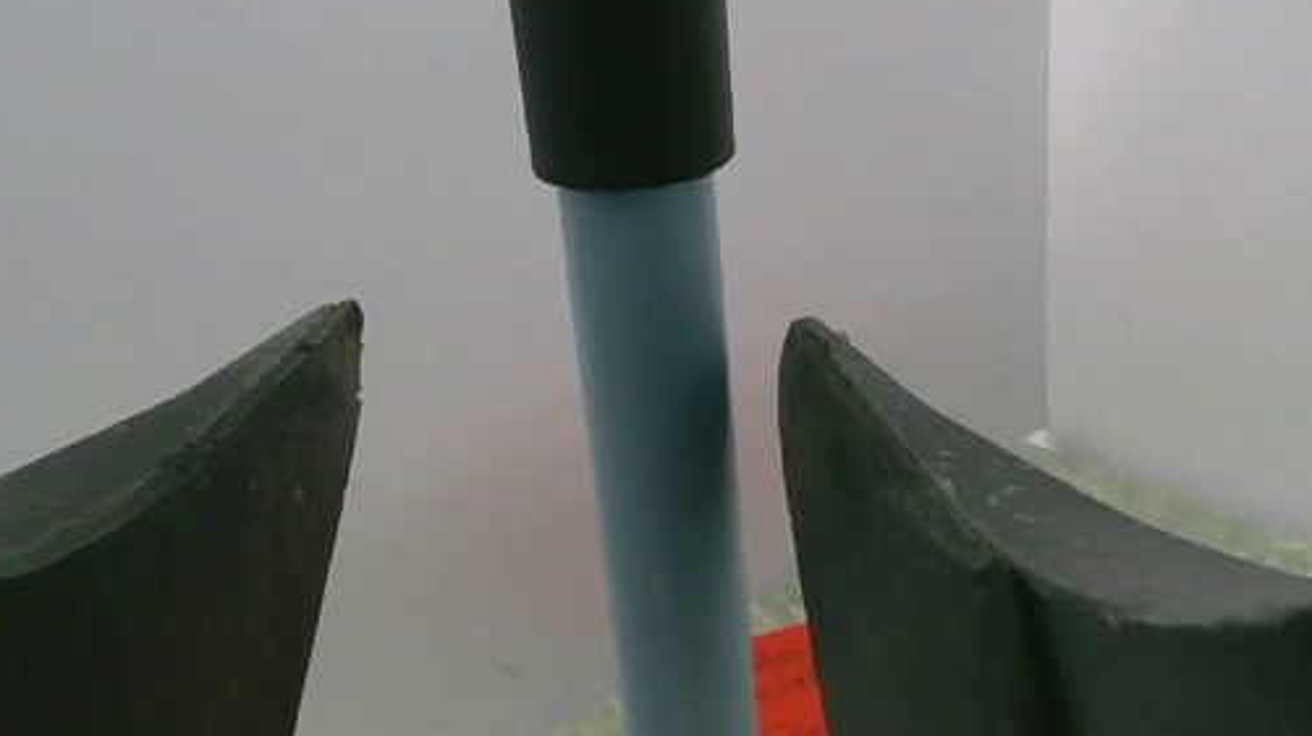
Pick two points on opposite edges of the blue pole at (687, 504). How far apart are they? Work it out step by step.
Physical span: about 1.7 cm
Edge pixels: (600, 512), (736, 500)
Apparent span = sqrt((736 - 600)^2 + (512 - 500)^2) = 137 px
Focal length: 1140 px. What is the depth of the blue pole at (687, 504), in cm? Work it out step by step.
Distance = focal length * physical span / apparent span = 1140 * 1.7 / 137 = 14.1 cm
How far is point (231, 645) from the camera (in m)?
0.10
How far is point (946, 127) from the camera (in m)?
0.74
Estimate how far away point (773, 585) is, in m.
0.71
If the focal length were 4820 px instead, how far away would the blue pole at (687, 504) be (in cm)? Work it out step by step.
Distance = focal length * physical span / apparent span = 4820 * 1.7 / 137 = 59.8 cm
